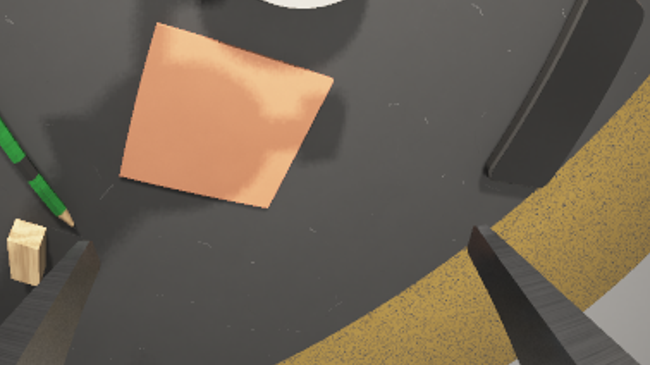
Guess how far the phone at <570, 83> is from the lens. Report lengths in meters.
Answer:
0.214 meters
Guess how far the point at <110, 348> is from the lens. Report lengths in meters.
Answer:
0.299 meters
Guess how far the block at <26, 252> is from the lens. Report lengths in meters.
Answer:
0.181 meters
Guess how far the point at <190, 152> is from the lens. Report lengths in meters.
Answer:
0.185 meters
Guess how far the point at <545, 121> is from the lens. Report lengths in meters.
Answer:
0.230 meters
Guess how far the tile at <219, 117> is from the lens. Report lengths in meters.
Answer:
0.176 meters
